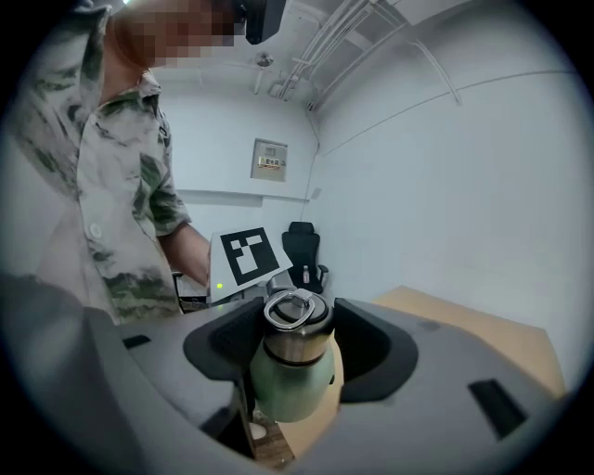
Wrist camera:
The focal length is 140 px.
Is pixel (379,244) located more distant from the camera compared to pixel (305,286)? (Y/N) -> N.
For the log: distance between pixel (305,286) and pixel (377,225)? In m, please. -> 1.12 m.
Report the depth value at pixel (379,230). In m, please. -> 1.23 m.
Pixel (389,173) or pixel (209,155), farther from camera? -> Pixel (209,155).
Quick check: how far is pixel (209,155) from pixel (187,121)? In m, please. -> 0.71 m.
